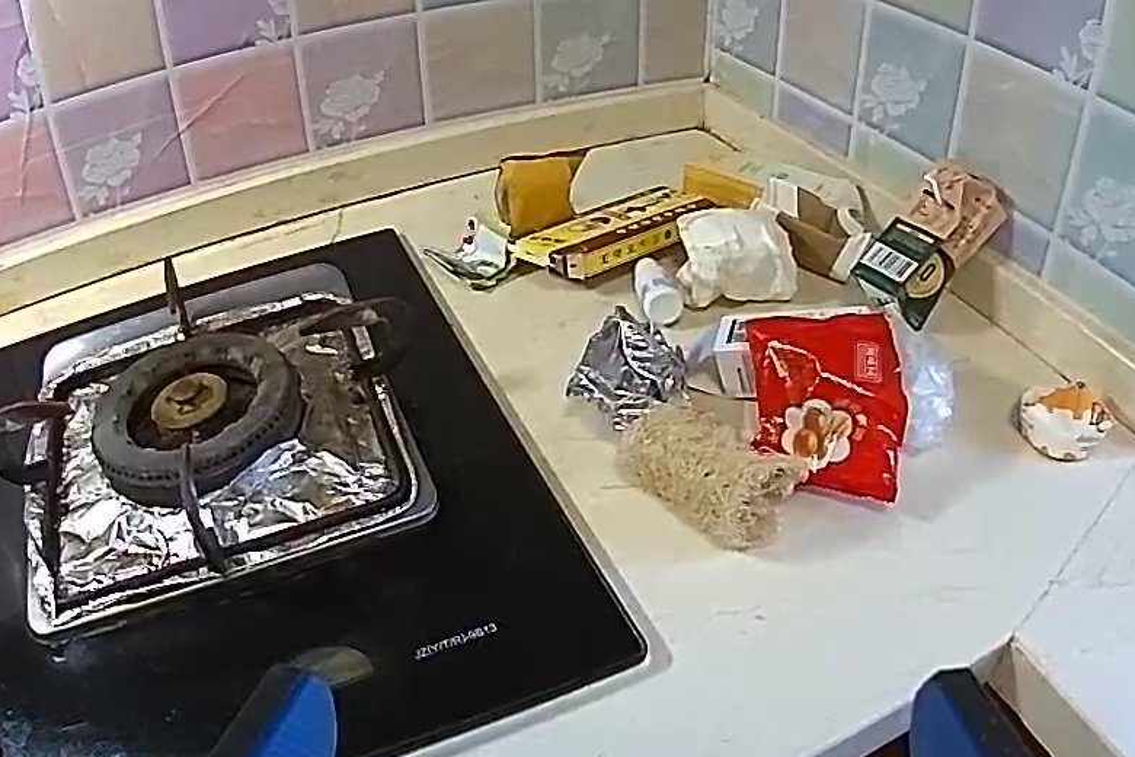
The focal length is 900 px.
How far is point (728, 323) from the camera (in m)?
0.52
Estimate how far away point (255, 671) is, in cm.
36.1
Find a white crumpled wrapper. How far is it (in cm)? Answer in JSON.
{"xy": [735, 255], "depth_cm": 56.9}
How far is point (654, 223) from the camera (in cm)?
61.0
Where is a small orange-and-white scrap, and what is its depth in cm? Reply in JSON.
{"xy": [1062, 422], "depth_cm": 47.9}
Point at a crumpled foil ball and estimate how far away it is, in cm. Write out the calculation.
Position in the image: (626, 371)
Edge pixels: (586, 344), (670, 402)
Size in pixels = sqrt((670 - 586)^2 + (402 - 344)^2) = 102 px
True size: about 5.4 cm
Depth = focal length * true size / size in pixels = 900 * 5.4 / 102 = 47.6 cm
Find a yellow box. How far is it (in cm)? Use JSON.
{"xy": [601, 233], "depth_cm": 59.6}
